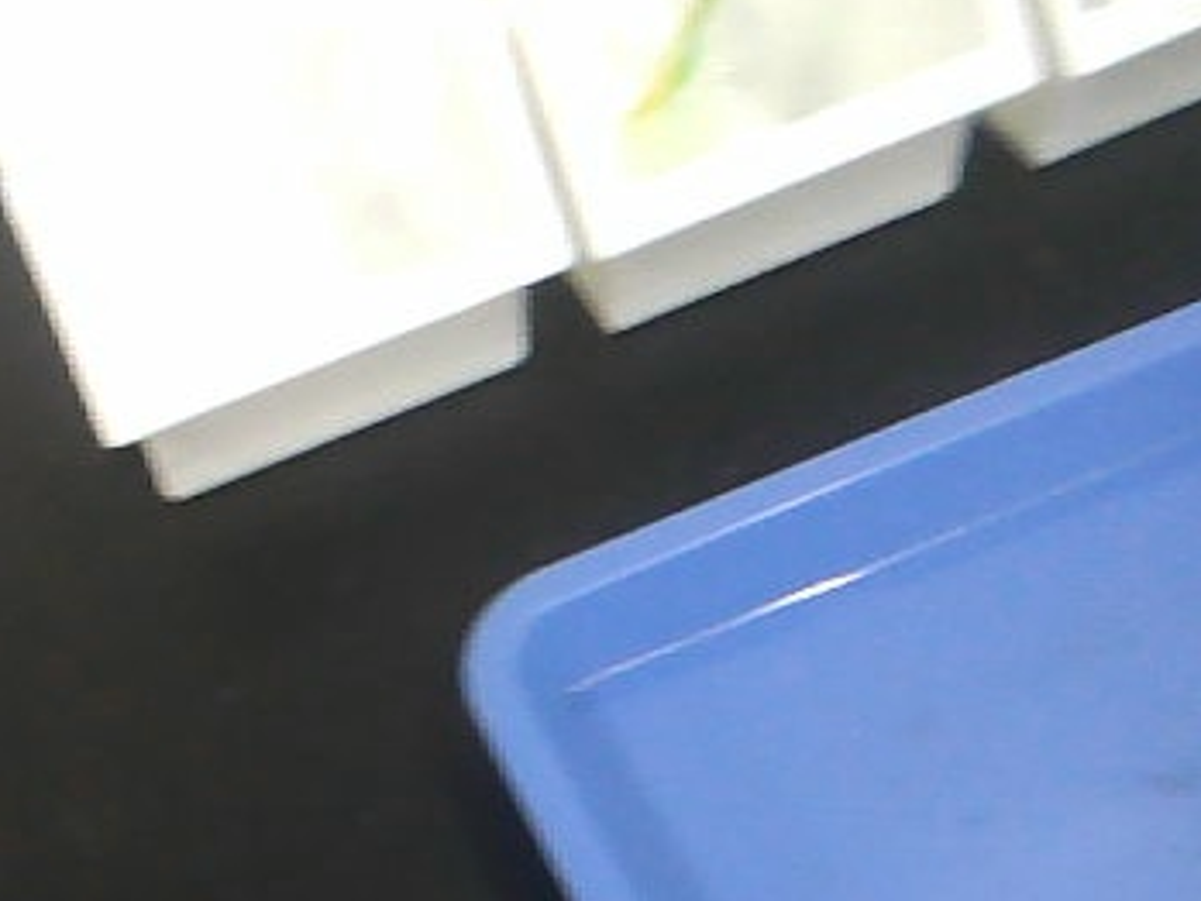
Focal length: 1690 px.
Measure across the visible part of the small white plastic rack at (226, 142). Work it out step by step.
Physical size: about 15.6 cm
Opposite edges: (11, 223), (504, 39)
Apparent size = sqrt((504 - 11)^2 + (223 - 39)^2) = 526 px
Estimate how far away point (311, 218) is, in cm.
61.7
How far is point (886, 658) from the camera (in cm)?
47.2
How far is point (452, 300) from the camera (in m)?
0.514
